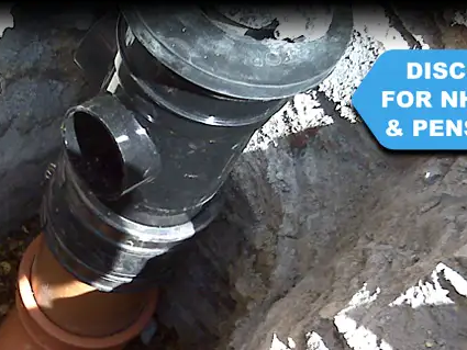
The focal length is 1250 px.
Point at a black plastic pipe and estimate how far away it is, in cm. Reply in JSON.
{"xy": [165, 135], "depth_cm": 186.8}
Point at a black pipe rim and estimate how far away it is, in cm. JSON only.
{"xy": [252, 57], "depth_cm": 173.3}
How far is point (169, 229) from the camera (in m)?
2.13
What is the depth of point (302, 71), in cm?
175.6
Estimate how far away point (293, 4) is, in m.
1.75
